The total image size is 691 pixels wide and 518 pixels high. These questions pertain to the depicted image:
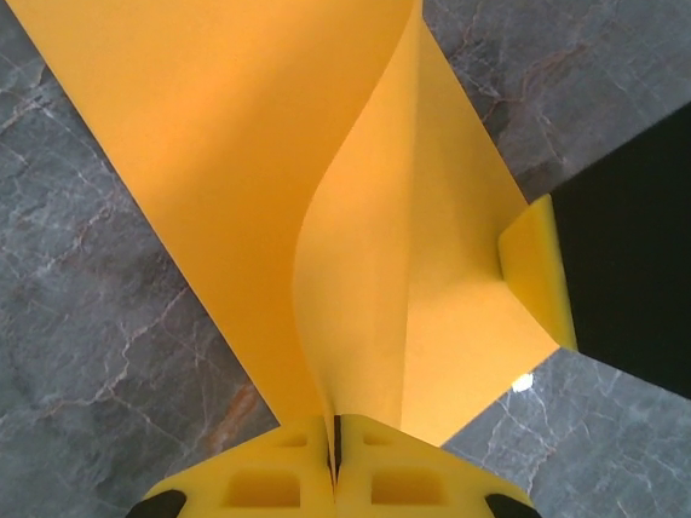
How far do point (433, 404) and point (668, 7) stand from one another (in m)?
0.15

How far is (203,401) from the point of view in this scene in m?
0.12

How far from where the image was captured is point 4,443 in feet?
0.34

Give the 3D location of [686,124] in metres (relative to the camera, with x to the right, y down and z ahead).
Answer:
(0.057, -0.022, 0.081)

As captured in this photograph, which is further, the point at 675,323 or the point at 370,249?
the point at 370,249

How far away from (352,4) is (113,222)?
0.09 metres

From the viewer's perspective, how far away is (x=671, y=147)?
83 mm

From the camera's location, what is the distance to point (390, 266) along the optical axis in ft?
0.43

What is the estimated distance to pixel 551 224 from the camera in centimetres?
10.4

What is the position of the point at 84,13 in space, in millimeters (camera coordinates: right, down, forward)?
(-63, -59, 112)

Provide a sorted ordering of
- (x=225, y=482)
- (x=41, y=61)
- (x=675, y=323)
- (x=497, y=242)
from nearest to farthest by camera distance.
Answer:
(x=225, y=482)
(x=675, y=323)
(x=41, y=61)
(x=497, y=242)

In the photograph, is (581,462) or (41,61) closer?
(41,61)

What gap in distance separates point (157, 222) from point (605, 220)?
0.10m

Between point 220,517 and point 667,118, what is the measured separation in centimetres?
9.4

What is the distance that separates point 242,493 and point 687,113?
0.308 feet

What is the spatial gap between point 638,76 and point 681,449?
0.12 meters

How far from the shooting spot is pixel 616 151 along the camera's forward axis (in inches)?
3.56

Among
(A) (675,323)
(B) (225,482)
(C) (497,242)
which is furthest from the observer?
(C) (497,242)

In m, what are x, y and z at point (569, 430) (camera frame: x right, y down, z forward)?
(0.069, 0.052, 0.147)

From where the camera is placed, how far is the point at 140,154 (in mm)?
114

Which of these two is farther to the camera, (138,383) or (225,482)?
(138,383)

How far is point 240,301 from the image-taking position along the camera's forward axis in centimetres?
12.0

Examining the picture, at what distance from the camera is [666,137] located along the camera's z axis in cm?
8.3
